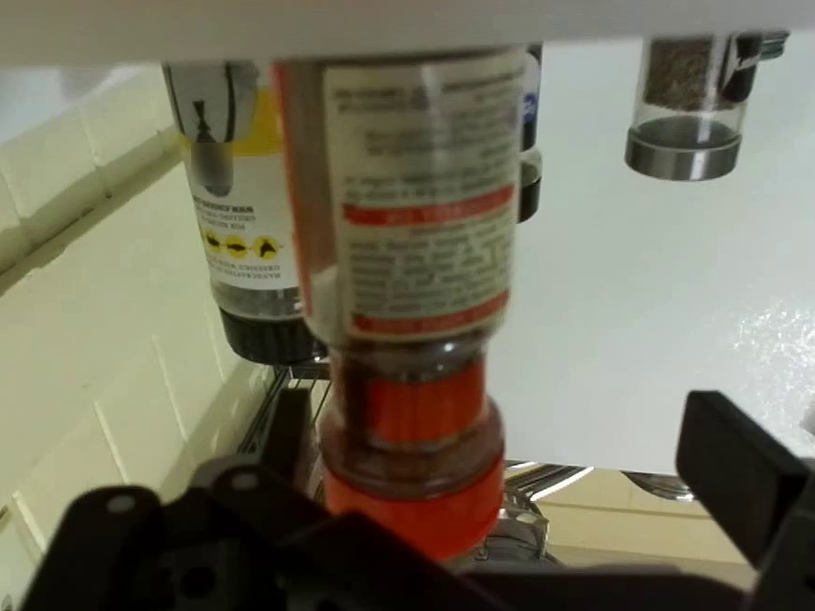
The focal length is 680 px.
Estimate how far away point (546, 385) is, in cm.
92.5
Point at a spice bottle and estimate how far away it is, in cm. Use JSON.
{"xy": [697, 68], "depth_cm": 25.7}
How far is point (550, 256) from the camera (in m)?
0.828
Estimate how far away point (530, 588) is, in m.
0.091
